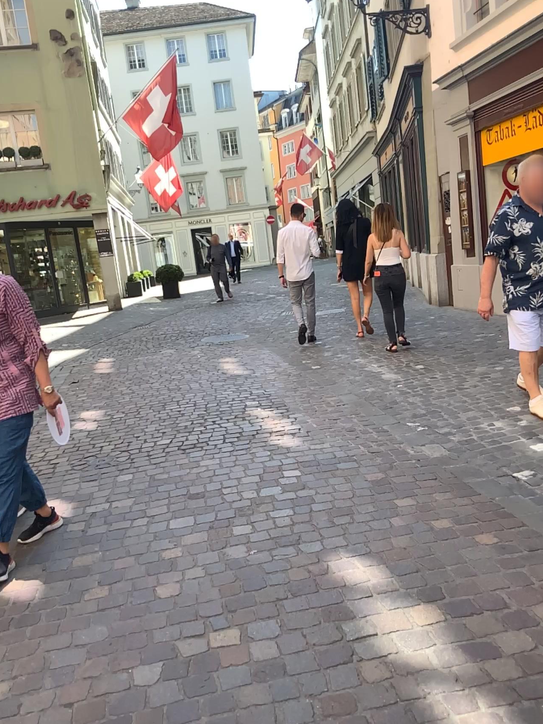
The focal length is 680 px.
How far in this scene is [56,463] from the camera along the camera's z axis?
4627 mm

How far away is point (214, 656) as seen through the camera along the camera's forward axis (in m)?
2.18

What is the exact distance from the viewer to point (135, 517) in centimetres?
343

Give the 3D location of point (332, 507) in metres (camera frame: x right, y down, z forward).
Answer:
(0.30, 0.71, 3.29)

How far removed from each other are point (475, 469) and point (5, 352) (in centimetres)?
244

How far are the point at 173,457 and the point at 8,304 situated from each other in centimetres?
168

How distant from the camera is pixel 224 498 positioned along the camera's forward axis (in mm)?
3548

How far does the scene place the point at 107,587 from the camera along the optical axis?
274cm

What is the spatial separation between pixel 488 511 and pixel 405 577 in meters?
0.74

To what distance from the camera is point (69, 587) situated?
9.12 ft

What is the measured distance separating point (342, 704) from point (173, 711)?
482mm

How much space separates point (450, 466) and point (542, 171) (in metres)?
2.00

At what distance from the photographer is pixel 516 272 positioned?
4.30 m

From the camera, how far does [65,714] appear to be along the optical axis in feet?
6.56

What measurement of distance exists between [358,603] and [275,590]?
1.08 ft

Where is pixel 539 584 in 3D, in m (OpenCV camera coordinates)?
(0.96, 0.80, 2.41)

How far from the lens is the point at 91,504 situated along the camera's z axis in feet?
12.1

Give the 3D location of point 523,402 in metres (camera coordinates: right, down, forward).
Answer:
(1.81, 0.30, 4.83)
